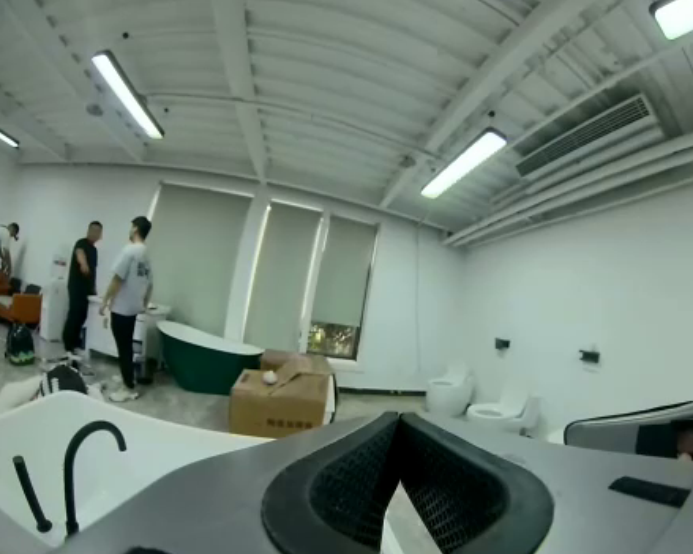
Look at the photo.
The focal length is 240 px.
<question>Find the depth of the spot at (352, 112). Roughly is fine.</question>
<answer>192 centimetres</answer>
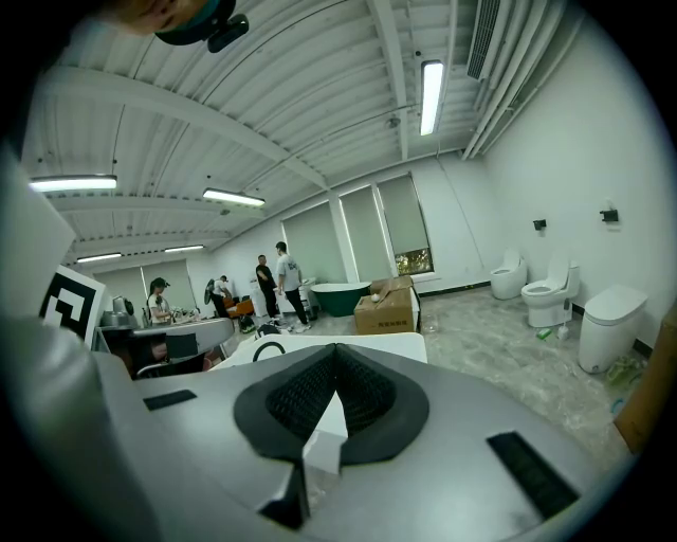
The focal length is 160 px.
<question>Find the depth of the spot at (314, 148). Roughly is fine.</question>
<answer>205 centimetres</answer>
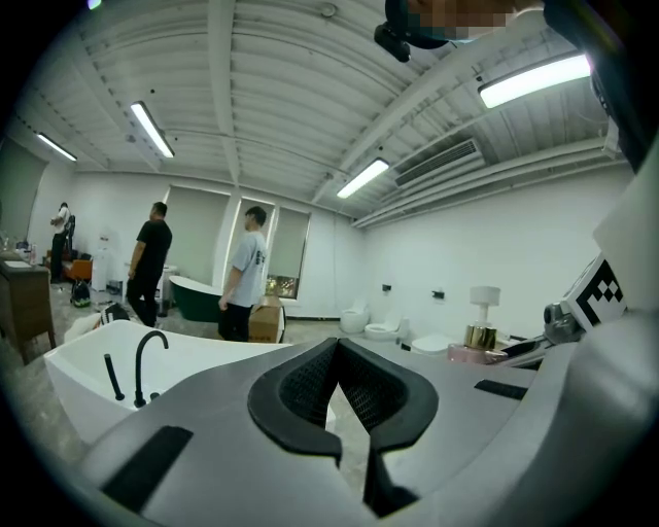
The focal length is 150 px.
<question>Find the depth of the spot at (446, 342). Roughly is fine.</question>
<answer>155 centimetres</answer>
